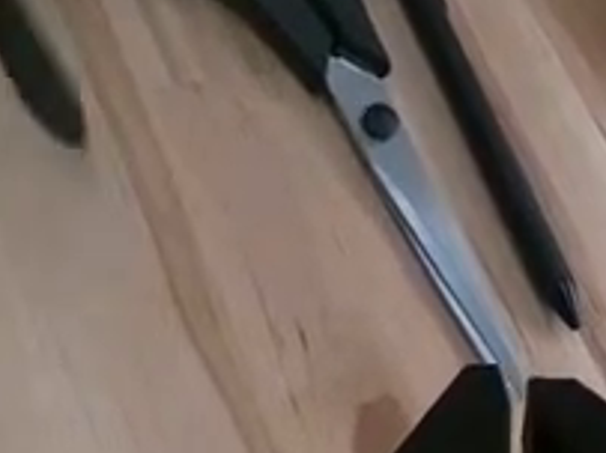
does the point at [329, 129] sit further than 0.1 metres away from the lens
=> yes
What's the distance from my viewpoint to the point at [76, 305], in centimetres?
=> about 21.5 centimetres
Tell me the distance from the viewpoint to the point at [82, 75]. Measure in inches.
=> about 9.6 inches
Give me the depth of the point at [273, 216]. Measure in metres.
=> about 0.239 metres
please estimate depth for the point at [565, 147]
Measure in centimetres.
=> about 27.9 centimetres
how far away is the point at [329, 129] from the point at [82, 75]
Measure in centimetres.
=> about 6.2 centimetres
